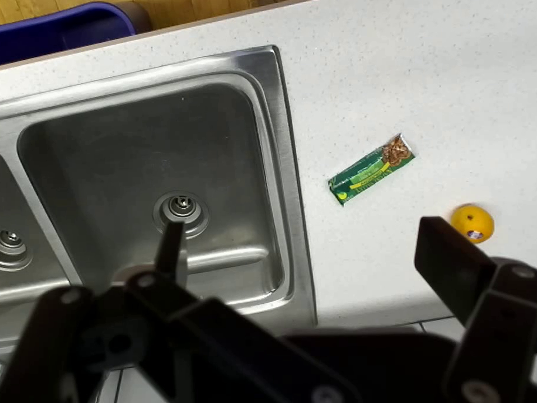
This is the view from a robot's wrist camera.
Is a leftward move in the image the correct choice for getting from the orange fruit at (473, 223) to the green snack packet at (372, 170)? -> yes
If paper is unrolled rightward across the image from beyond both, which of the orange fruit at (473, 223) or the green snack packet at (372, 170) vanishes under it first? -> the green snack packet
